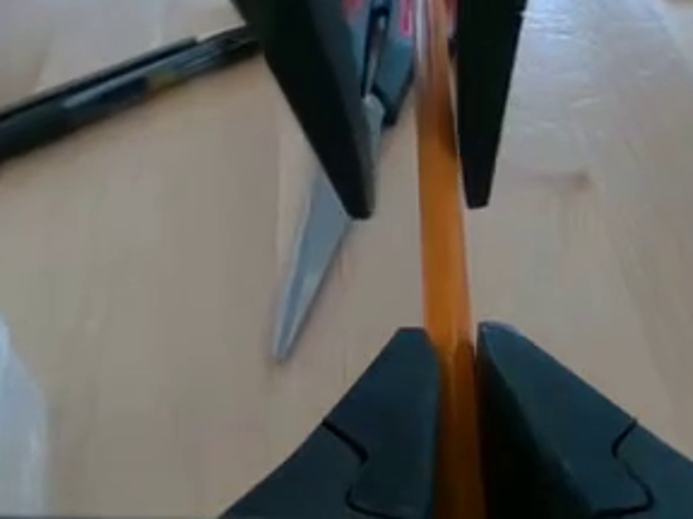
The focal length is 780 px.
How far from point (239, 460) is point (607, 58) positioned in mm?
185

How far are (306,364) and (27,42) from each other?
0.19 metres

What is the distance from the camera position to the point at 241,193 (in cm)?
23.9

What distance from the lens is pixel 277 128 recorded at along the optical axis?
0.26 metres

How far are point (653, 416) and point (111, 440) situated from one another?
0.13 m

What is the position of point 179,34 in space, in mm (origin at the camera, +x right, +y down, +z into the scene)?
(-64, -87, 297)

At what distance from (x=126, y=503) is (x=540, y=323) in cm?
10.9

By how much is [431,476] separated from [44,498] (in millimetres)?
139

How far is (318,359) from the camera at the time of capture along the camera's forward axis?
198mm

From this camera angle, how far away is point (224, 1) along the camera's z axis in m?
0.31

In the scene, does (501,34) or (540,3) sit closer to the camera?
(501,34)

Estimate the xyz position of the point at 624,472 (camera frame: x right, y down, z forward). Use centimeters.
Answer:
(2.3, 1.8, 6.5)

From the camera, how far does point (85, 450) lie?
18.6cm

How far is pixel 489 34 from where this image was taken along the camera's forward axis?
0.12 meters

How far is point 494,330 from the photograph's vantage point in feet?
0.34

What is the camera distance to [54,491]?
180 millimetres

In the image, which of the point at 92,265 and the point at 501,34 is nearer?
the point at 501,34

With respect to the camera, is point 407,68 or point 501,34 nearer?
point 501,34

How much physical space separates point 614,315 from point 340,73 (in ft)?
0.36

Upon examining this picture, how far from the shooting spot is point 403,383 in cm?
8.6

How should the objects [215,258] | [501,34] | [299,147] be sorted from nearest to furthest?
[501,34], [215,258], [299,147]

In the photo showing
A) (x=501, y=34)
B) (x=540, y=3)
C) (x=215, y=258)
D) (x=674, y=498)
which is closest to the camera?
(x=674, y=498)

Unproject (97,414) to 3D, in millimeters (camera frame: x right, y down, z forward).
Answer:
(-61, 38, 192)
